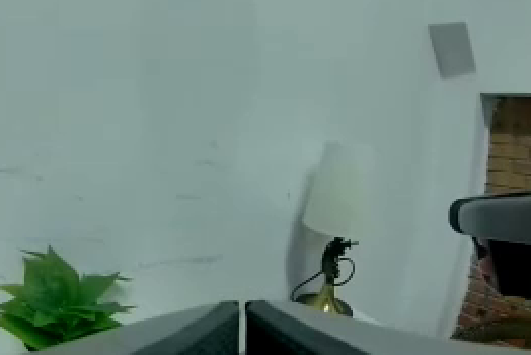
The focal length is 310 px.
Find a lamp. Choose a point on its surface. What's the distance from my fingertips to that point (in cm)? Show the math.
Where the fingertips would meet: pixel (255, 295), depth ≈ 11.0 cm
Lamp: pixel (339, 189), depth ≈ 55.6 cm
Forward = object depth − fingertip depth = 55.6 − 11.0 = 44.6 cm
Right of the fingertips ≈ 18.8 cm
Down from the fingertips ≈ 1.2 cm
Total distance = √(forward² + right² + down²) = √(44.6² + 18.8² + 1.2²) = 48.4 cm
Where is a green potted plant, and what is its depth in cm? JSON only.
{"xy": [55, 305], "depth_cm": 31.3}
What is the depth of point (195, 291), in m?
0.54
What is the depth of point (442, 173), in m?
1.09
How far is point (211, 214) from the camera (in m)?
0.55
